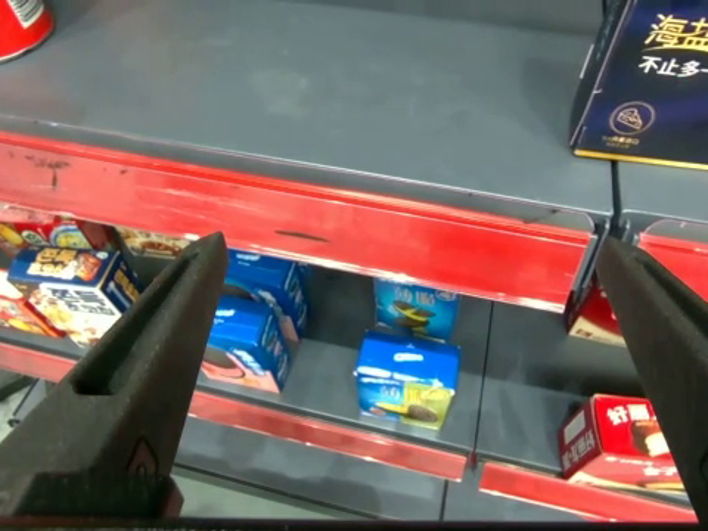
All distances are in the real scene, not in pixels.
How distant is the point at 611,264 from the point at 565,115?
14.9 cm

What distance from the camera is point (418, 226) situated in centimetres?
21.3

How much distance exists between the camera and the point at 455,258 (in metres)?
0.22

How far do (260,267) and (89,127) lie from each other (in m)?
0.28

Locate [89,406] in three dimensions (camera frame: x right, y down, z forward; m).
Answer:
(-0.040, 0.021, 0.075)

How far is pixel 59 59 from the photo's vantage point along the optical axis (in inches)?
11.21

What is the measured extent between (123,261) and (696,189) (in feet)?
1.74

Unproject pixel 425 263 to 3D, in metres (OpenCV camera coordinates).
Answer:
(0.033, -0.001, 0.223)

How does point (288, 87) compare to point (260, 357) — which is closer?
point (288, 87)

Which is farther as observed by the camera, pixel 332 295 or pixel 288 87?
pixel 332 295

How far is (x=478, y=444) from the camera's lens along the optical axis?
0.54m

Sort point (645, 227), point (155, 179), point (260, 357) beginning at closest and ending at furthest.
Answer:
point (645, 227)
point (155, 179)
point (260, 357)

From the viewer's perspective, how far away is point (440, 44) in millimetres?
273

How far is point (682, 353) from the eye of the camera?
0.278ft

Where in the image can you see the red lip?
(280, 199)

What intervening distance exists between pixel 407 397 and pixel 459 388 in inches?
4.60

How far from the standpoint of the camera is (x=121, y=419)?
7.3cm

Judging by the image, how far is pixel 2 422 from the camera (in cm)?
108.0
